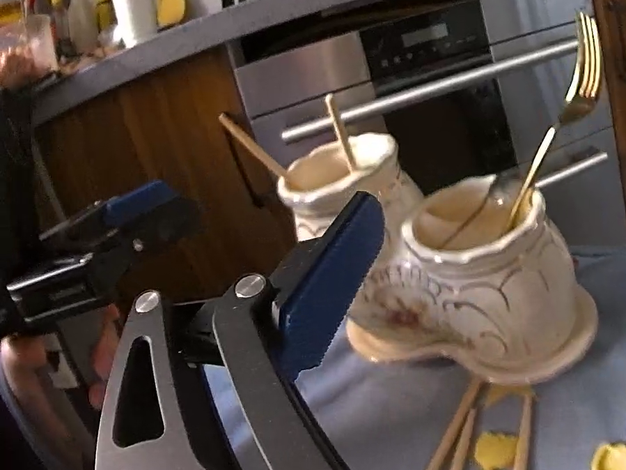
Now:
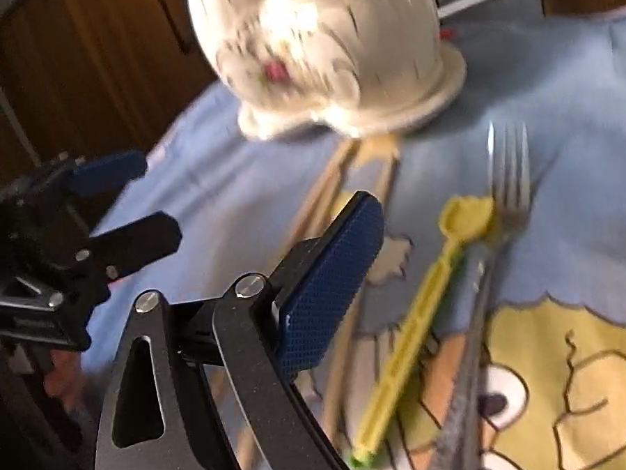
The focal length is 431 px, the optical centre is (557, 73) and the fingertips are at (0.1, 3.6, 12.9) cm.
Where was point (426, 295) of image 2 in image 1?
out of view
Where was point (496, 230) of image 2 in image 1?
out of view
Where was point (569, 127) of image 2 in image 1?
out of view
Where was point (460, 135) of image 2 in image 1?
[594, 374]
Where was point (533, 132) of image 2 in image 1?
out of view
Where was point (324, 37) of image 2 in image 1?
[473, 312]
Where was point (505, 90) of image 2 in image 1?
out of view
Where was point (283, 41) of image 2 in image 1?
[419, 299]
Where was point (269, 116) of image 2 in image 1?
[390, 345]
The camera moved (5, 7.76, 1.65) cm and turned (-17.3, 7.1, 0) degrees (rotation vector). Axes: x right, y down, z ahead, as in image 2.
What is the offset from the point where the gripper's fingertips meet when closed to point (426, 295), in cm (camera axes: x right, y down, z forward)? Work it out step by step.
In image 1: out of view, so can't triangulate
Depth by eye: about 15.2 cm
Right of the camera: about -5.3 cm
Down from the camera: about 9.0 cm
Offset = (right, down, depth) - fingertips = (-5.3, 9.0, 15.2) - (0.1, 3.6, 12.9) = (-5.4, 5.4, 2.3) cm
Between the fingers? no
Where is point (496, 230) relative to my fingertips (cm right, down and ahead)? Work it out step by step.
In image 1: out of view, so can't triangulate
Depth by eye: about 18.3 cm
Right of the camera: about -2.7 cm
Down from the camera: about 7.0 cm
Offset = (right, down, depth) - fingertips = (-2.7, 7.0, 18.3) - (0.1, 3.6, 12.9) = (-2.8, 3.4, 5.4) cm
Between the fingers? no
